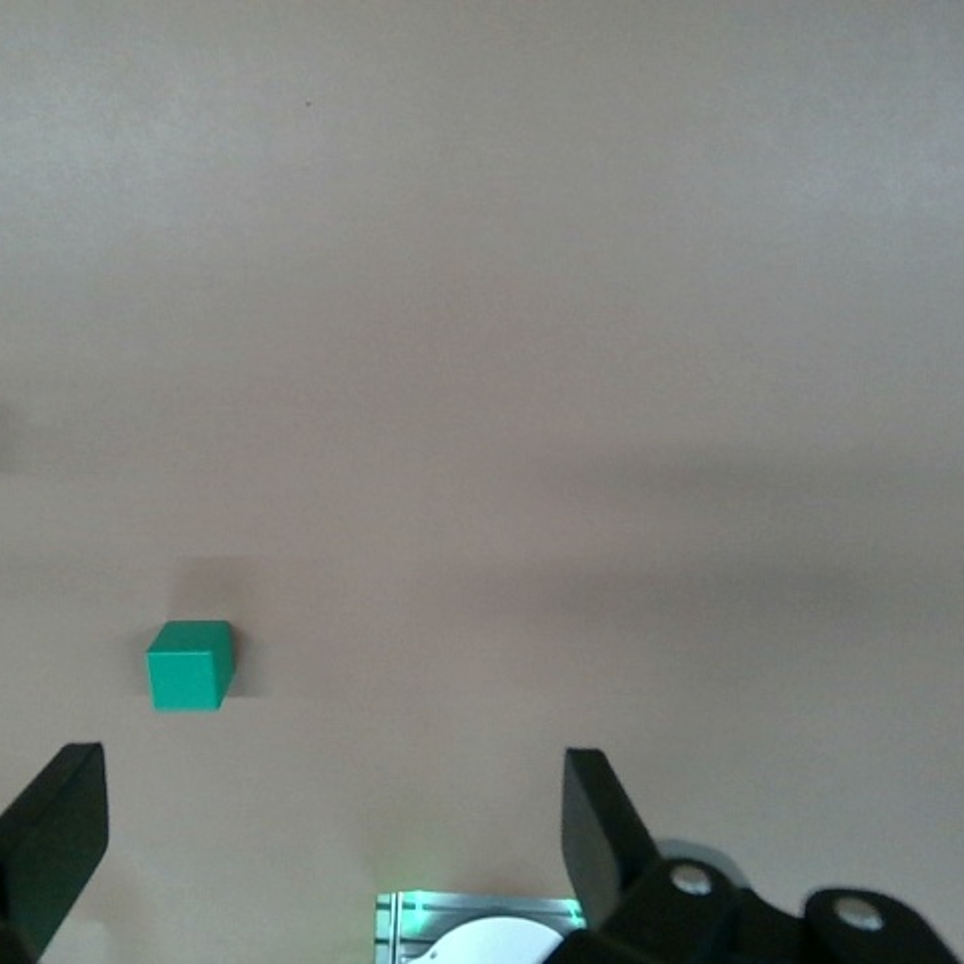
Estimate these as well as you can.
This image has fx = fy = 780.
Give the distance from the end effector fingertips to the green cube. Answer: From the fingertips, the distance to the green cube comes to 415 mm.
